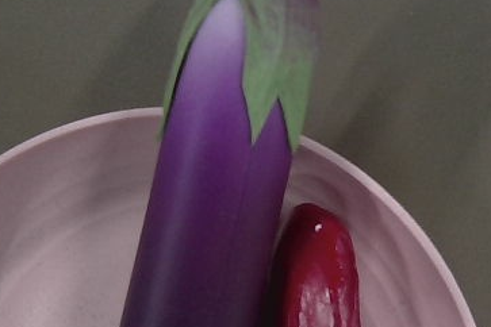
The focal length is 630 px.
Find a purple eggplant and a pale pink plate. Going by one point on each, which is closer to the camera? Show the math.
Purple eggplant: pixel (240, 79), depth ≈ 16.1 cm
Pale pink plate: pixel (11, 274), depth ≈ 21.4 cm
Comparison: 16.1 < 21.4
Answer: purple eggplant
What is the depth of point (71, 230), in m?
0.215
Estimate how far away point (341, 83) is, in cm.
22.5
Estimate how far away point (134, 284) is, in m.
0.170
